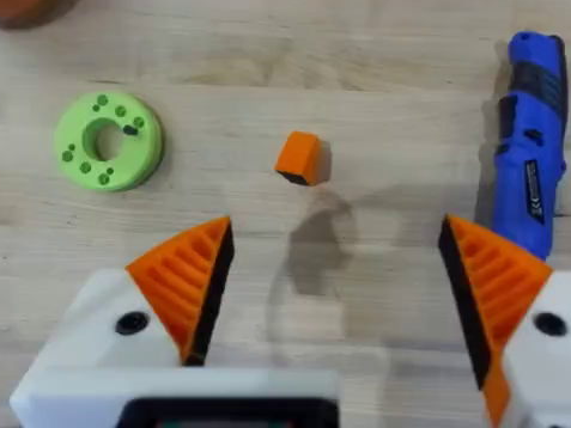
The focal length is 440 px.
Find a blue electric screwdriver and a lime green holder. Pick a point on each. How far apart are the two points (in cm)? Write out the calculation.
Blue electric screwdriver: at (529, 159), depth ≈ 34.3 cm
Lime green holder: at (103, 109), depth ≈ 37.9 cm
Difference across the image ≈ 35.6 cm
Depth difference = 37.9 - 34.3 = 3.6 cm
Distance = √(difference across the image² + depth difference²) = √(35.6² + 3.6²) = 35.8 cm
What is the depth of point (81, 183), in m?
0.377
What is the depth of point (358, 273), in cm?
38.6
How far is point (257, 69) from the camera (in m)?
0.397
